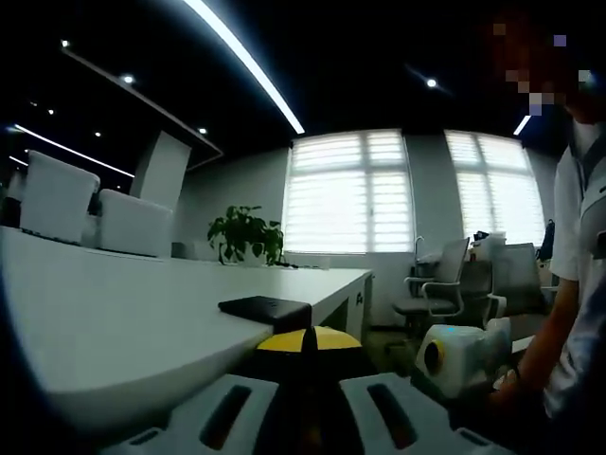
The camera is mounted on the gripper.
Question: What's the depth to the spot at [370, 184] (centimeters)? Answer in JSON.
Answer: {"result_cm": 255.8}

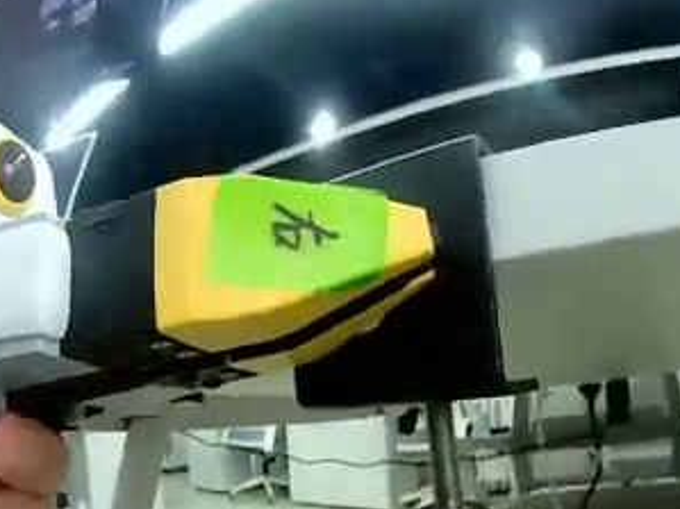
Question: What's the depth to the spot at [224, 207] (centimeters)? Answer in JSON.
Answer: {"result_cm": 8.0}

